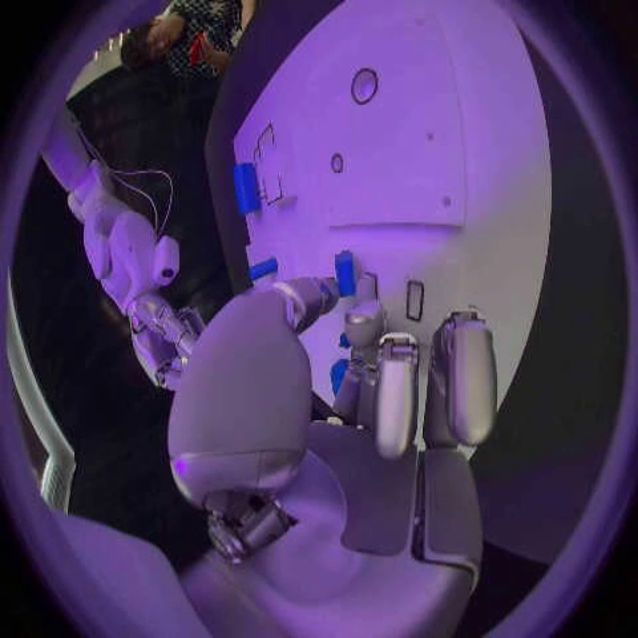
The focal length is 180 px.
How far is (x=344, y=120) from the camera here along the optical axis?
0.336ft

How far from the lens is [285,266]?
241 millimetres

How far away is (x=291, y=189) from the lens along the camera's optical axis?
0.172m

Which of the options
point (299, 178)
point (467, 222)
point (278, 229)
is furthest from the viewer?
point (278, 229)

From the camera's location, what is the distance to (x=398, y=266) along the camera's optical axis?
0.389ft

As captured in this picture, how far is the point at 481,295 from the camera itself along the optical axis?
0.082 metres

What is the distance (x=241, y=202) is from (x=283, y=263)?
0.104 meters

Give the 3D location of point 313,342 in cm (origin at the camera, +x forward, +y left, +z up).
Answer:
(26.2, 1.2, -2.8)

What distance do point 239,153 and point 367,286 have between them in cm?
30.4

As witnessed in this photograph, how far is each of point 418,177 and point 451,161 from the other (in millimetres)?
22

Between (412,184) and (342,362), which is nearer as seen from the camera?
(412,184)

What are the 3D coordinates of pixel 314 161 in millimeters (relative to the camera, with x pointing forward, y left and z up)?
(140, 6, 115)

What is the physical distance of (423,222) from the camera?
3.64 inches

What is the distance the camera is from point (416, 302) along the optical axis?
11.4cm

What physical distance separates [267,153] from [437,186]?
18.1 cm

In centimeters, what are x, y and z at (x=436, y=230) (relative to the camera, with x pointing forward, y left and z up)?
(9.3, -7.2, 4.4)

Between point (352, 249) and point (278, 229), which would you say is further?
point (278, 229)

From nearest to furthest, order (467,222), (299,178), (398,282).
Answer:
1. (467,222)
2. (398,282)
3. (299,178)

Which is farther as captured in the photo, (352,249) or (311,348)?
(311,348)

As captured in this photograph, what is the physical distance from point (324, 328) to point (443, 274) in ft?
0.493

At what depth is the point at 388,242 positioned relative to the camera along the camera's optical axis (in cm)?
11.9

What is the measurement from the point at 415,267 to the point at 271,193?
0.165m

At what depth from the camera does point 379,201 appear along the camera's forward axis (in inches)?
4.31
